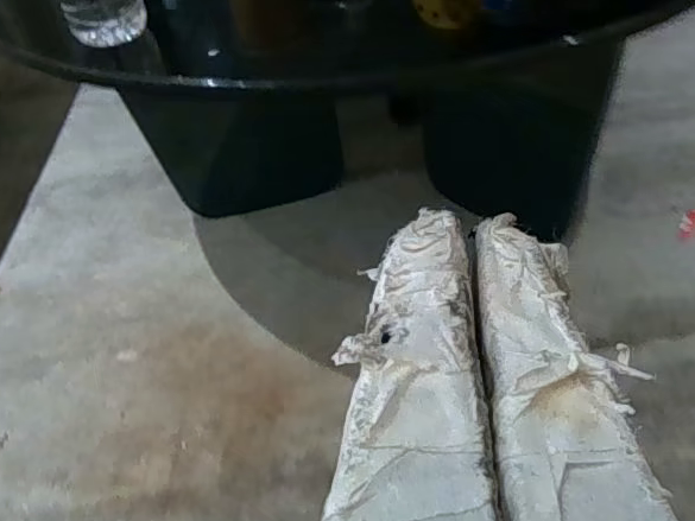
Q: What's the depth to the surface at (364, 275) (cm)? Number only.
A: 103.1
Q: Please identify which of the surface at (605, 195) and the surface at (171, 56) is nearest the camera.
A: surface at (171, 56)
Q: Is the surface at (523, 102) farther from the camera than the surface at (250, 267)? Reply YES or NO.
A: NO.
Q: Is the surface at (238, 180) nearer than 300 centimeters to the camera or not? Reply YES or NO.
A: YES.
